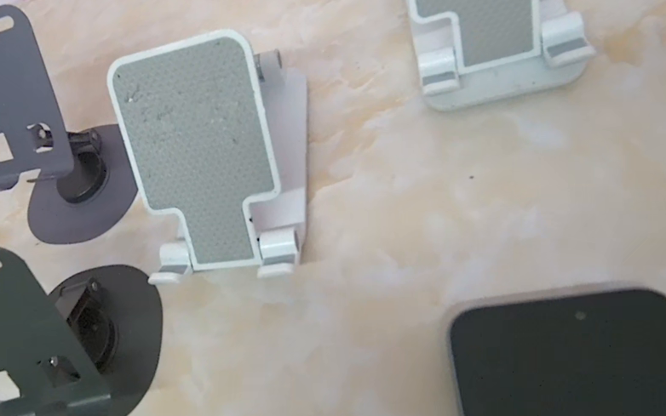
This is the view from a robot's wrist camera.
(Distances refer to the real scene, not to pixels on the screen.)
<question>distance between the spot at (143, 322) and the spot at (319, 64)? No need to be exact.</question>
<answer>Approx. 17 centimeters</answer>
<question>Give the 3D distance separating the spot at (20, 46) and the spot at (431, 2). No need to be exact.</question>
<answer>Approx. 19 centimeters</answer>
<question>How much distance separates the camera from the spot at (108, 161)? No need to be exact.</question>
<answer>Approx. 33 centimeters</answer>
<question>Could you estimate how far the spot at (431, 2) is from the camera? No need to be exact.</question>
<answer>Approx. 27 centimeters</answer>
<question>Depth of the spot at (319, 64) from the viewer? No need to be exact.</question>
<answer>Approx. 33 centimeters</answer>
